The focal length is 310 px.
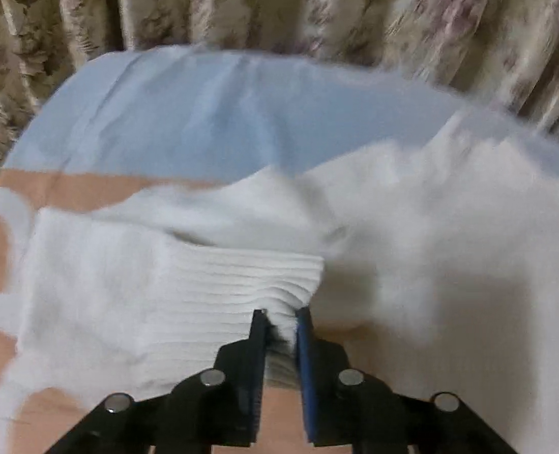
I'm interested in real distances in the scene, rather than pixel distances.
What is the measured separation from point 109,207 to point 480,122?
0.453 meters

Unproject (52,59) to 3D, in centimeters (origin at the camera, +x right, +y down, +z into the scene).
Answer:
(-51.8, -38.8, 49.8)

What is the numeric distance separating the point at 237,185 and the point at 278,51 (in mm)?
525

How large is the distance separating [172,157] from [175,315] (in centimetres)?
14.4

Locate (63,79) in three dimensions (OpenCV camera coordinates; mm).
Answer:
(-515, -358, 557)

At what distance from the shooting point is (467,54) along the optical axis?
527mm

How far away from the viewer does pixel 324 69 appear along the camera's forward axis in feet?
1.164

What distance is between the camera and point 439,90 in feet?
1.254

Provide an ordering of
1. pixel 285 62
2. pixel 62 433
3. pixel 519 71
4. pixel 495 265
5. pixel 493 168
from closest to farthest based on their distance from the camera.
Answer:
pixel 62 433 < pixel 495 265 < pixel 493 168 < pixel 285 62 < pixel 519 71

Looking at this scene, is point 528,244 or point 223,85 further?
point 223,85

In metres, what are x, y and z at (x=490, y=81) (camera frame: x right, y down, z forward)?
(0.473, -0.331, 0.530)

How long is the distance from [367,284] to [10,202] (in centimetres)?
29.4

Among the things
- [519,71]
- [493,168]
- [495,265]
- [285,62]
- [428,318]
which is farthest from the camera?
[519,71]

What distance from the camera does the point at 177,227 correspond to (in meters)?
0.197

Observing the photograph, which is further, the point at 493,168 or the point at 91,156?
the point at 493,168

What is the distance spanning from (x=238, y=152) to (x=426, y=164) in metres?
0.168

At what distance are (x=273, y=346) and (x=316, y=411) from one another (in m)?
0.049

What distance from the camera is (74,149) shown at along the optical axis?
0.775 ft

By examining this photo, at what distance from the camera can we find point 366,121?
30.5 cm

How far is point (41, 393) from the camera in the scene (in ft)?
0.418

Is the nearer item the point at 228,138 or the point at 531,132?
the point at 228,138

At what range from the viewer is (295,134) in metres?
0.276

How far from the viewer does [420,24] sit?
46.4 centimetres
